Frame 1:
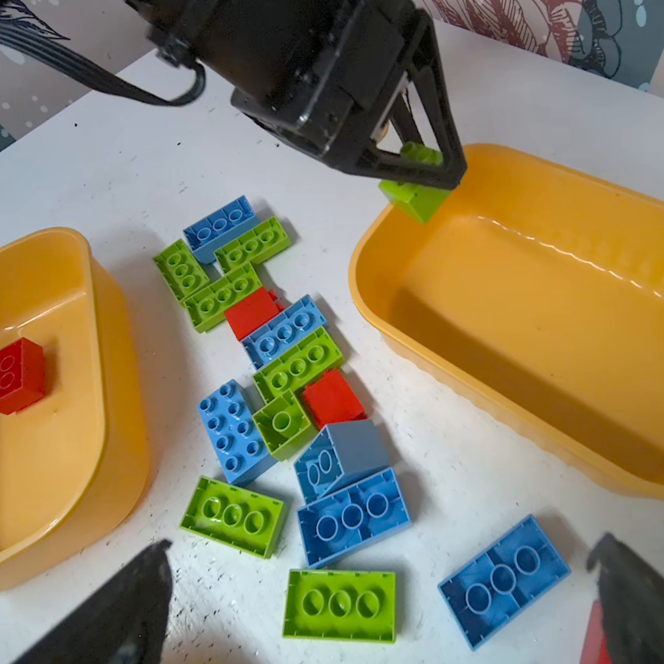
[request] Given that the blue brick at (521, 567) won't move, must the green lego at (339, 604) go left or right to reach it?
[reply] Right
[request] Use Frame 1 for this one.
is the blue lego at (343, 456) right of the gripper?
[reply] Nope
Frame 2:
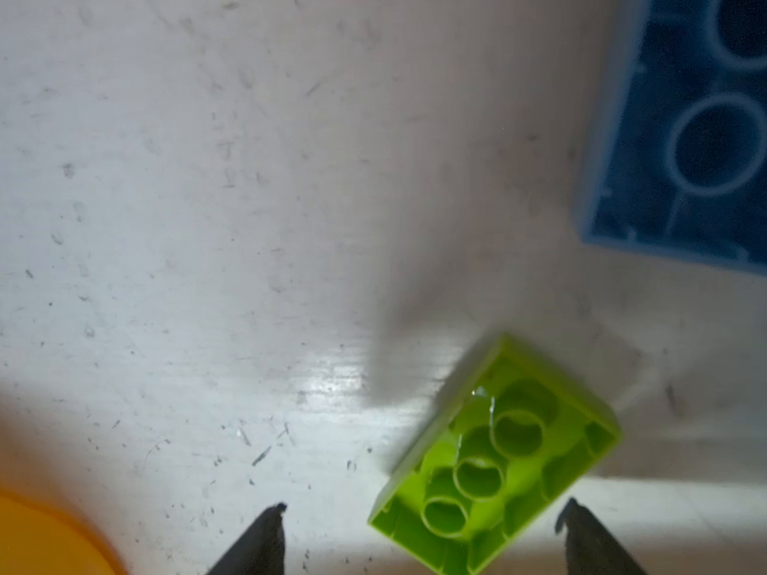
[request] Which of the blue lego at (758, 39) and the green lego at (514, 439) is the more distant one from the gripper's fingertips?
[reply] The blue lego
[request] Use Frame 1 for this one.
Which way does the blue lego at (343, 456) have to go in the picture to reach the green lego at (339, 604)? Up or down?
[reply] Down
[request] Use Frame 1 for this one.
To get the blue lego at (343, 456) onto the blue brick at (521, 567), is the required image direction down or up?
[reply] Down
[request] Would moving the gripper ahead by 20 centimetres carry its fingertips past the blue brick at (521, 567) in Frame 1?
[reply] Yep
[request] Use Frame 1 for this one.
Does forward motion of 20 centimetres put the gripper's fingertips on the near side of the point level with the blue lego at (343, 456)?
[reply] Nope
